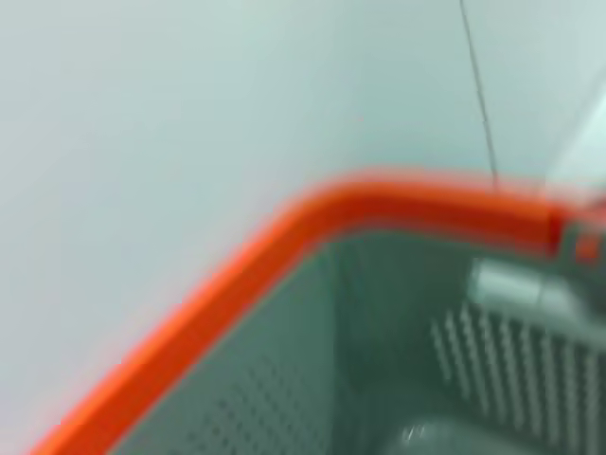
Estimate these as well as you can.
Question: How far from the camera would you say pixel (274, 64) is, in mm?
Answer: Depth: 272 mm.

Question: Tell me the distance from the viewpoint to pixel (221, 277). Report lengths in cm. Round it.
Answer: About 27 cm from the camera.

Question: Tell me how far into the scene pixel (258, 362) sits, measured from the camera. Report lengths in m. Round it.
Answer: Roughly 0.29 m.

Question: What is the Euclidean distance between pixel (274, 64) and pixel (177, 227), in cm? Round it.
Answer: Close to 9 cm.

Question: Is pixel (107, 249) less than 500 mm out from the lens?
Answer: Yes

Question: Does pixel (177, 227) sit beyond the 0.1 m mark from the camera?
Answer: Yes

